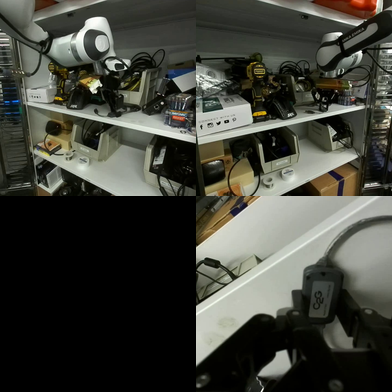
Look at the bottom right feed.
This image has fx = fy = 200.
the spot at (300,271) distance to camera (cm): 16.0
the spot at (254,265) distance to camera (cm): 41.7
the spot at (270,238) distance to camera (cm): 47.1
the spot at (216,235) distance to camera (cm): 46.0
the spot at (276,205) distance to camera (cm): 43.2
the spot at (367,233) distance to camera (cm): 14.5
